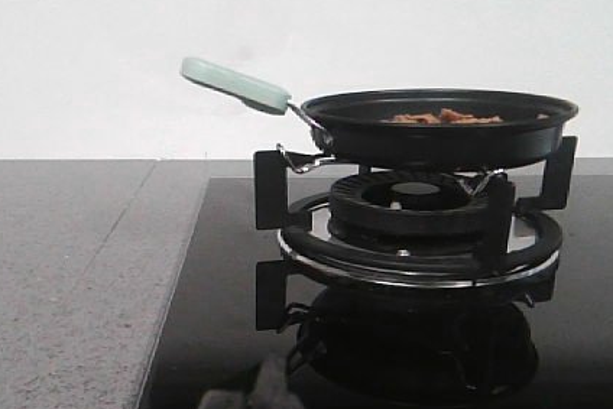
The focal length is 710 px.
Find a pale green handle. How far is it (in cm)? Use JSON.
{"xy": [262, 96], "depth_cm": 39.6}
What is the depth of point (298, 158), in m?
0.432
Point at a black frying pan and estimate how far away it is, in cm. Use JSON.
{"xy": [354, 129], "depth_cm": 38.6}
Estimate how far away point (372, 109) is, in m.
0.512
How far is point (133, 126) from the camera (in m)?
0.712
